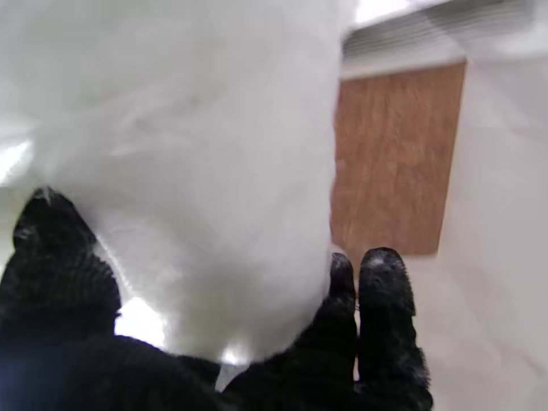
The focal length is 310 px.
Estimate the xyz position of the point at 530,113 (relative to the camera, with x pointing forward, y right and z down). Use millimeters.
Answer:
(376, 279, -101)

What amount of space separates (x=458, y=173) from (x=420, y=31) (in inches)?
7.20

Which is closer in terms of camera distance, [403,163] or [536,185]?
[536,185]

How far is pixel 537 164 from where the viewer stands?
0.37 m

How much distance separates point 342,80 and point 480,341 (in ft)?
1.27

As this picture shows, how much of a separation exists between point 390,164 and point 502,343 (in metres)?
0.24

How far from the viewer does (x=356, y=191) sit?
0.47 meters

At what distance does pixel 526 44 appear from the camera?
37.0 centimetres

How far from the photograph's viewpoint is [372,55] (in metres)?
0.45

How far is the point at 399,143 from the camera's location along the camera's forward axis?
1.457ft

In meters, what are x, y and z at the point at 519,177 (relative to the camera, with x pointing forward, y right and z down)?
(0.379, 0.271, -0.030)

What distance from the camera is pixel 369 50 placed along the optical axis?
45.3cm

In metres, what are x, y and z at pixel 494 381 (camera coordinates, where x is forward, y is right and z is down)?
(0.367, 0.245, 0.197)

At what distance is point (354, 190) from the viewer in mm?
471

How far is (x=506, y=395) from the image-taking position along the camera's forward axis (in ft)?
1.18

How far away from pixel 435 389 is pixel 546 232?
0.717ft

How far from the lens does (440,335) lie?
39.8 cm

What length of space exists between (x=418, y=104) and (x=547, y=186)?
0.17 meters

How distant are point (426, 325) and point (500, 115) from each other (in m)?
0.26
